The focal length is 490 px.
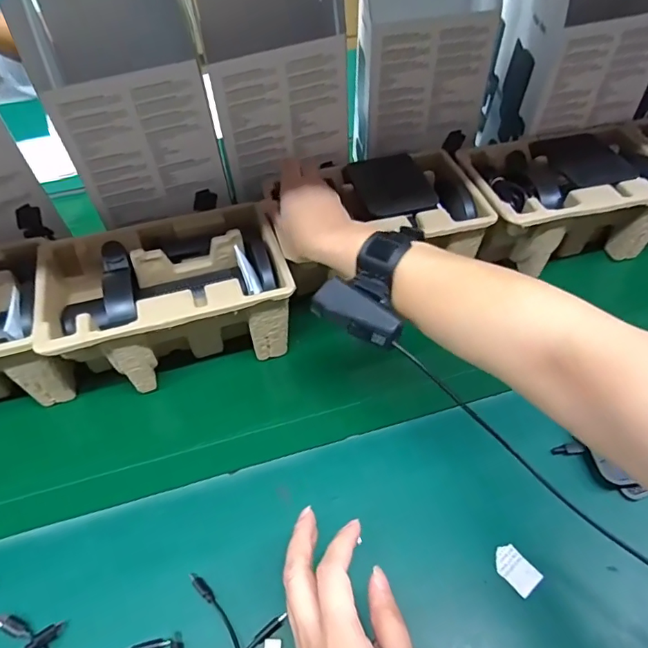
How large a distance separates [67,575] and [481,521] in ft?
1.147

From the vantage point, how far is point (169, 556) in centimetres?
40.7

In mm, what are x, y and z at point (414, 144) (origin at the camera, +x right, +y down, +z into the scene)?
(120, -236, 642)

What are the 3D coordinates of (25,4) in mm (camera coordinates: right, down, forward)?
(-276, -295, 449)

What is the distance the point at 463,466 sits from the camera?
44.5 cm

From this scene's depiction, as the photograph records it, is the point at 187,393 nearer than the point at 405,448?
No

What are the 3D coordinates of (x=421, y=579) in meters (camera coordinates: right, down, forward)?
(0.084, 0.221, 0.422)

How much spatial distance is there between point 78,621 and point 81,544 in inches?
2.37

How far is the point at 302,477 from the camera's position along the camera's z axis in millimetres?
448

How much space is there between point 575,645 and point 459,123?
56.7 cm

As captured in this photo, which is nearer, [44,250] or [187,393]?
[44,250]

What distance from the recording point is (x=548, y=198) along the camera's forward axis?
53.7cm

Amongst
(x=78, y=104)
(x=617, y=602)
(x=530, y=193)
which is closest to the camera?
(x=617, y=602)

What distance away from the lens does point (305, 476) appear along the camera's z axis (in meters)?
0.449

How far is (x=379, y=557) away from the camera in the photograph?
0.431 metres

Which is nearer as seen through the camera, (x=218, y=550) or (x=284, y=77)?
(x=218, y=550)

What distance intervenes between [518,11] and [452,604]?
0.678 m

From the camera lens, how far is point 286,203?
44.8 centimetres

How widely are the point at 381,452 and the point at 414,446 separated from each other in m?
0.032

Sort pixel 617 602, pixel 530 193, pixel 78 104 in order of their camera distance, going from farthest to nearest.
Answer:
pixel 530 193 > pixel 78 104 > pixel 617 602

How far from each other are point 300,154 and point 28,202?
1.032 ft

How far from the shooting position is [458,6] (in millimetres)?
634

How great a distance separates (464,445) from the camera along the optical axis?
0.446 metres
